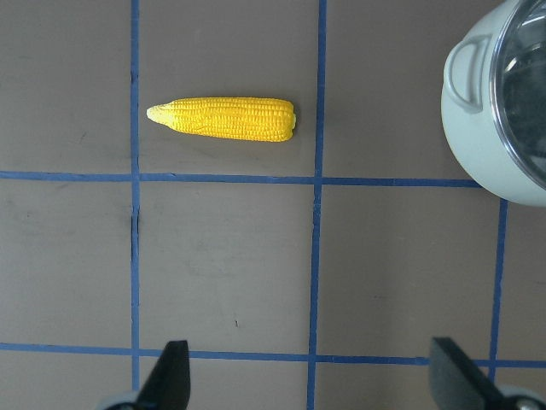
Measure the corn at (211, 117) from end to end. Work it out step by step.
Real size ≈ 18.4 cm
Edge pixels: (146, 114), (295, 121)
Size in the image = √((295 - 146)² + (121 - 114)²) = 149 px
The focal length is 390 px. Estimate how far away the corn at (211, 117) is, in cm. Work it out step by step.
Distance from the camera = focal length × real size / size in the image = 390 × 18.4 / 149 = 48.2 cm
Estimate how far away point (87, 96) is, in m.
0.515
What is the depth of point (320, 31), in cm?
50.0
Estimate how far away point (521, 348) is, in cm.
52.0
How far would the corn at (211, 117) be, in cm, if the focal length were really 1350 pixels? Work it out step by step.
Distance from the camera = focal length × real size / size in the image = 1350 × 18.4 / 149 = 166.7 cm
